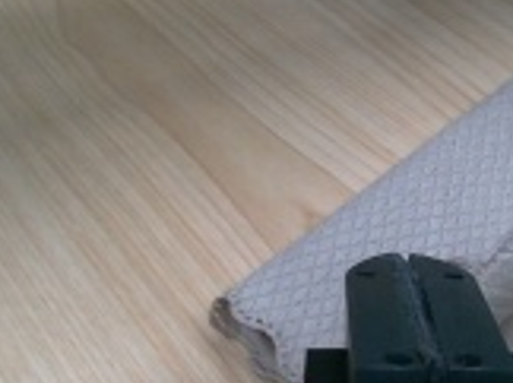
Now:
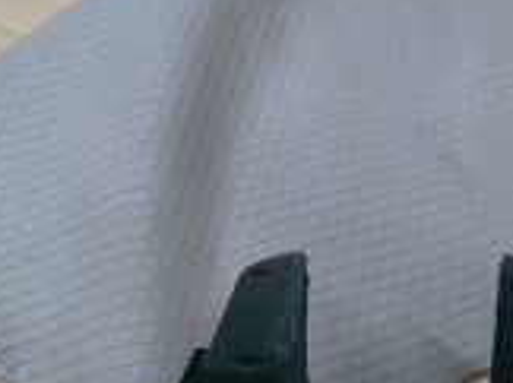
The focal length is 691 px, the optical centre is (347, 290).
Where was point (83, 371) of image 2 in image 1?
out of view
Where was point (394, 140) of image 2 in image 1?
out of view
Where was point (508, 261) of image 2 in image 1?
on the gripper
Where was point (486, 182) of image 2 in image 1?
out of view
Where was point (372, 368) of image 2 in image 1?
out of view
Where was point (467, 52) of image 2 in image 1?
out of view
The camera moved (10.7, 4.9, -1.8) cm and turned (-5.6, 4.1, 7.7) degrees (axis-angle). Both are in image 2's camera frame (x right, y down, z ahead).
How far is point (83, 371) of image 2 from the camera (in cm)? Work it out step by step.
Same point in image 1: out of view, so can't triangulate
Depth ~ 11.9 cm
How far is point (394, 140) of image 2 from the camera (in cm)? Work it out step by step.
Same point in image 1: out of view, so can't triangulate
Depth ~ 14.3 cm
